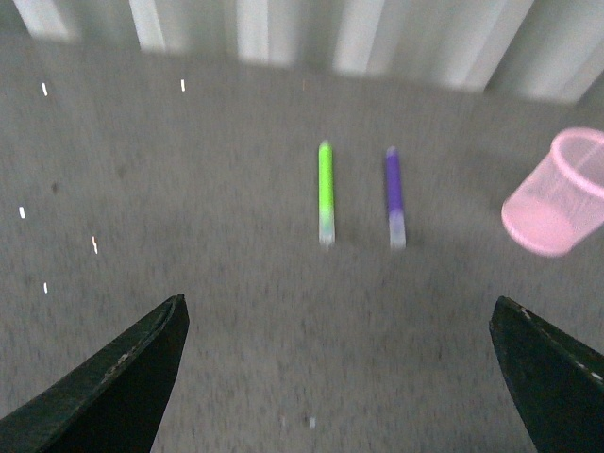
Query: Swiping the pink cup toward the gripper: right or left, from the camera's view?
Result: left
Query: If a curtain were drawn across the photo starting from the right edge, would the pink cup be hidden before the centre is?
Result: yes
